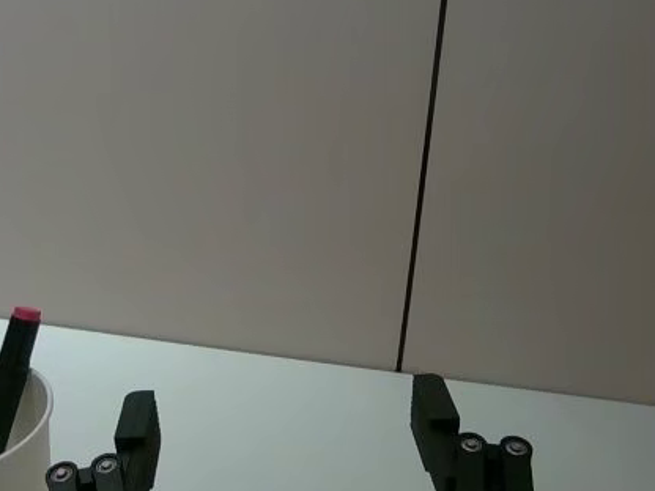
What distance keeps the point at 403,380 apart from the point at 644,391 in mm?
229

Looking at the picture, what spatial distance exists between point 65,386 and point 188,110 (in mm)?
273

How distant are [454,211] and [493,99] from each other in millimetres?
102

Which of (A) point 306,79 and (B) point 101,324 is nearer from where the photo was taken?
(A) point 306,79

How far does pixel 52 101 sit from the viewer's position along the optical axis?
0.546 m

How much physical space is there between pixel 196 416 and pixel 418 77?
0.344 metres

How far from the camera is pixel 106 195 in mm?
580

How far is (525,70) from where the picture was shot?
50.7 cm

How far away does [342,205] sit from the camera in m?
0.565

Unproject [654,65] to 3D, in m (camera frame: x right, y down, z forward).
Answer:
(0.255, -0.142, 0.498)

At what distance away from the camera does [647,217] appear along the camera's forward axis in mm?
547

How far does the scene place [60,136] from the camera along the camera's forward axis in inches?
21.99

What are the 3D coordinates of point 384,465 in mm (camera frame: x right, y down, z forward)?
(46, 180, 521)

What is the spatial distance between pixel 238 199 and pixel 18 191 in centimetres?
22.3

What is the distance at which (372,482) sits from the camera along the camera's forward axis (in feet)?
1.654

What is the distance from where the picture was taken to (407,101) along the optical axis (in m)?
0.523

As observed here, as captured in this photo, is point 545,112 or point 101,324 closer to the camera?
point 545,112

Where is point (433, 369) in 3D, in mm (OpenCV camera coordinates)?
(104, 122, 628)

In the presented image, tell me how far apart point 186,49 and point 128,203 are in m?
0.160

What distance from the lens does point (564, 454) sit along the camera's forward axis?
1.815 ft
